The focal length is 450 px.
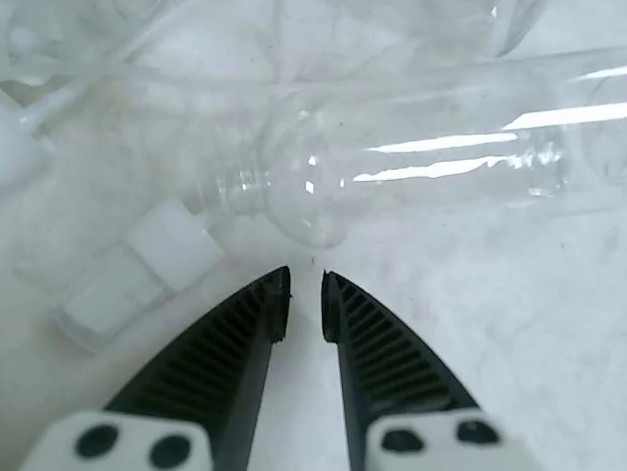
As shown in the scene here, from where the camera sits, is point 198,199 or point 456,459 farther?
point 198,199

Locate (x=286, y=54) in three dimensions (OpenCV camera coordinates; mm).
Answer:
(-9, -58, 145)

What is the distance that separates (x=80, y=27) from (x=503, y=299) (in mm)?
158

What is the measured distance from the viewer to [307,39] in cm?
14.5

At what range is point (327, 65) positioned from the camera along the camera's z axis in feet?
0.476

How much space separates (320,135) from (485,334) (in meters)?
0.081

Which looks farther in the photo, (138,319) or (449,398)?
(138,319)

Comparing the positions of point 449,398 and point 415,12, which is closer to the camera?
point 449,398

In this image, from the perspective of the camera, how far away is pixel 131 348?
138 millimetres

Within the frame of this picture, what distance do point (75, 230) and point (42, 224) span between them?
0.010m

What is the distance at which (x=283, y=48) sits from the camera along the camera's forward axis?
0.145m

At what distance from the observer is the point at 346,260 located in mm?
142

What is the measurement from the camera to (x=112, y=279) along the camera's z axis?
0.135m

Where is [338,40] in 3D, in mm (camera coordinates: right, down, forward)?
(8, -63, 146)

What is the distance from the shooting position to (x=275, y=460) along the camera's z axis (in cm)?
13.8

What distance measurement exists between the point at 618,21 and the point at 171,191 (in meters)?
0.158

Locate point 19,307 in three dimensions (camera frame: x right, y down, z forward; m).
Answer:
(-0.088, 0.022, 0.138)

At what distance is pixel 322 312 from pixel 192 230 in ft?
0.151

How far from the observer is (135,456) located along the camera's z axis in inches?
2.62

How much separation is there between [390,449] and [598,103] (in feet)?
0.441

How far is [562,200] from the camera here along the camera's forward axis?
14.5cm
